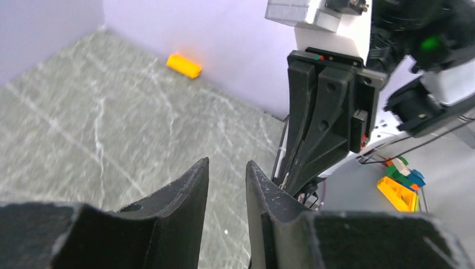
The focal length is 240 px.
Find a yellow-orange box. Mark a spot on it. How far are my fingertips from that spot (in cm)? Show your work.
Where the fingertips would meet: at (226, 164), depth ≈ 14.9 cm
Yellow-orange box: at (184, 65), depth ≈ 78.8 cm
Forward = object depth - fingertip depth = 78.8 - 14.9 = 63.9 cm
Right of the fingertips ≈ -16.6 cm
Down from the fingertips ≈ -24.8 cm
Total distance = √(forward² + right² + down²) = √(63.9² + (-16.6)² + (-24.8)²) = 70.5 cm
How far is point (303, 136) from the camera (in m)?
0.216
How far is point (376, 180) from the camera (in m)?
0.836
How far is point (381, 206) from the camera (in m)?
0.777
